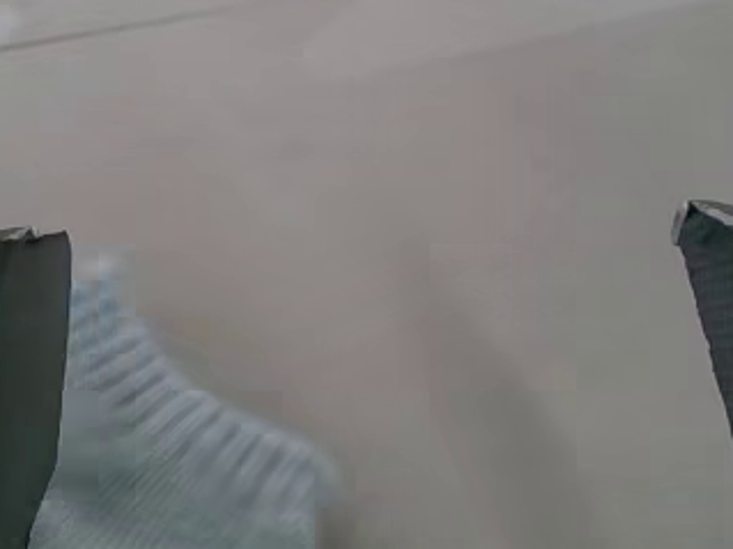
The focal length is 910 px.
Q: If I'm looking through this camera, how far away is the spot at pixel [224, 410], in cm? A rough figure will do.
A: The camera is 16 cm from the spot at pixel [224, 410].
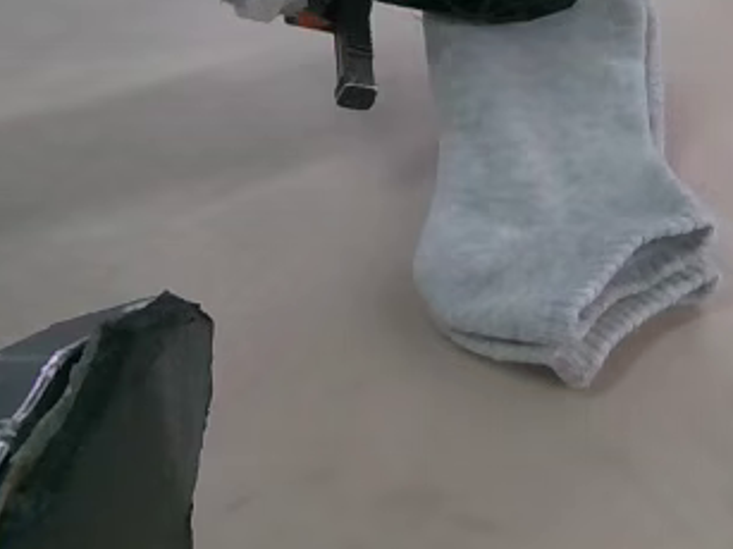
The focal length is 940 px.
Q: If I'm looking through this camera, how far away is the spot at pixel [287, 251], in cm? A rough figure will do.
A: The camera is 29 cm from the spot at pixel [287, 251].
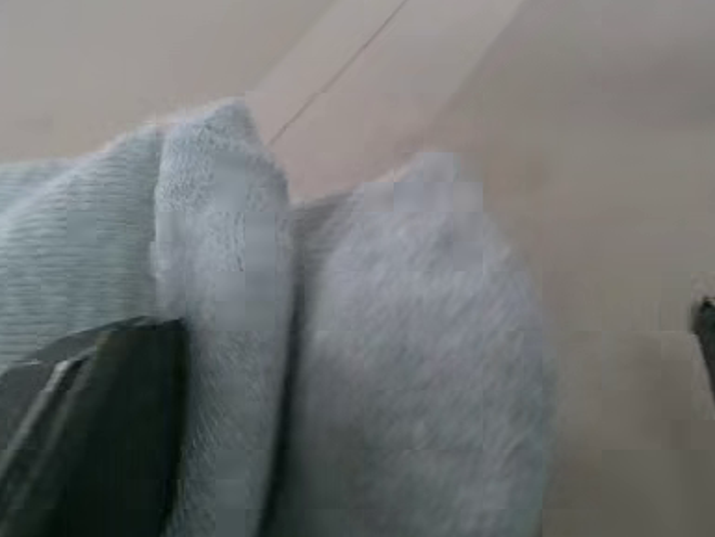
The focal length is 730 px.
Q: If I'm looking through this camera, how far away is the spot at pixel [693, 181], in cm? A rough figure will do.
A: The camera is 15 cm from the spot at pixel [693, 181].
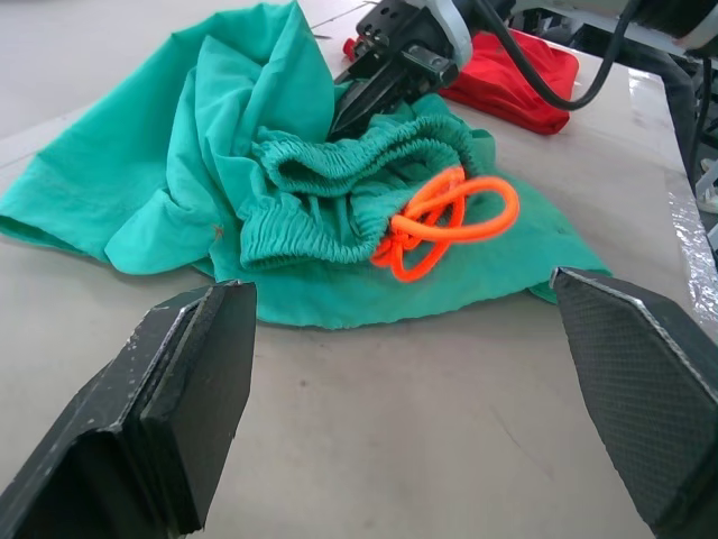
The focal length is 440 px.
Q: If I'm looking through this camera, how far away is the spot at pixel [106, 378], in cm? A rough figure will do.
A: The camera is 6 cm from the spot at pixel [106, 378].
